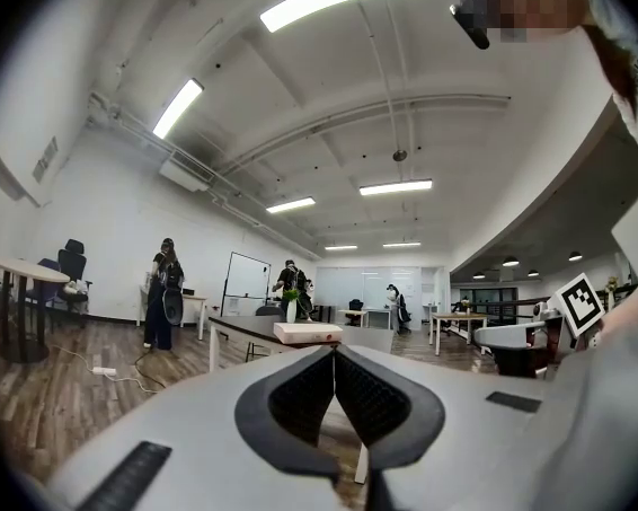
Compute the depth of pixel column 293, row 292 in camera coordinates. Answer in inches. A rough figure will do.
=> Pixel column 293, row 292 sits about 55 inches away.
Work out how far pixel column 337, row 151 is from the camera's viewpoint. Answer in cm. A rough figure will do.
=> 300 centimeters from the camera.
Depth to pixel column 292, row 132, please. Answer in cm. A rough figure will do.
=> Roughly 235 centimeters.
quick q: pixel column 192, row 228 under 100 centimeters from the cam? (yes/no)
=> no
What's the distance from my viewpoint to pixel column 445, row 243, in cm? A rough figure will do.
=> Looks like 521 centimeters.
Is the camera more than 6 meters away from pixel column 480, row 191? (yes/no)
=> no
